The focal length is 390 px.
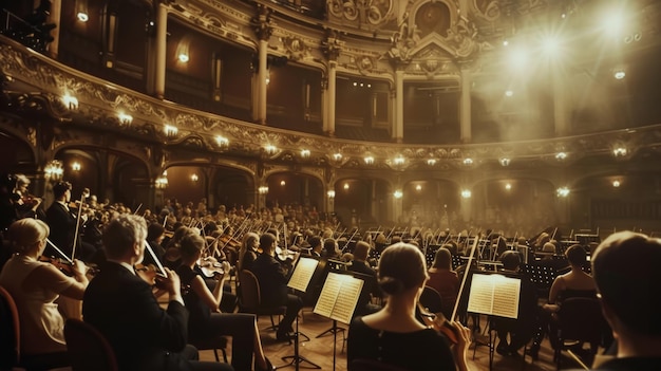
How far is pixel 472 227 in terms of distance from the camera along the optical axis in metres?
20.9

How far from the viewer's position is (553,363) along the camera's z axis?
4.95m

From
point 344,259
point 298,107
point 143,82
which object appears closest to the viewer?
point 344,259

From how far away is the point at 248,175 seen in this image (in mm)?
17656

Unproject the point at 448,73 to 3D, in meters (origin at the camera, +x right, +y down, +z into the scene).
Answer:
(6.78, -6.45, 22.73)

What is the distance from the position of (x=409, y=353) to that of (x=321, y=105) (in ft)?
67.8

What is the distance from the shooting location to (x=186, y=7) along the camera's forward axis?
1572cm

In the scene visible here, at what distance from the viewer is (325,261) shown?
5293 mm

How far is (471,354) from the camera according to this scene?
5172 millimetres

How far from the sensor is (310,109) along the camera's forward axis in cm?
2283

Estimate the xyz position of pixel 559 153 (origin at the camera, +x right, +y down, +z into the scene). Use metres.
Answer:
(11.07, -1.53, 19.11)

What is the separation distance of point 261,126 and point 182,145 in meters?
3.89

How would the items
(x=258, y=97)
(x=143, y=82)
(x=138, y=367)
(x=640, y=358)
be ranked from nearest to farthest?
(x=640, y=358) → (x=138, y=367) → (x=143, y=82) → (x=258, y=97)

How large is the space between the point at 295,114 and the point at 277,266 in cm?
1801

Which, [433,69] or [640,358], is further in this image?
[433,69]

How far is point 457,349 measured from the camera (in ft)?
7.59

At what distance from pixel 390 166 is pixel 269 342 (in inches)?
661

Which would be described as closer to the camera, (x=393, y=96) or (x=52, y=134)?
(x=52, y=134)

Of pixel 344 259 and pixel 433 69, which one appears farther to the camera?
pixel 433 69

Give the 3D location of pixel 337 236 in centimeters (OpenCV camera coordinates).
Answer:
(29, 212, 1652)

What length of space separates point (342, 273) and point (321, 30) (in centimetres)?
1899

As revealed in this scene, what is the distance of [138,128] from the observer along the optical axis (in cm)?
1286

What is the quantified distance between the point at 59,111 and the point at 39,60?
125cm
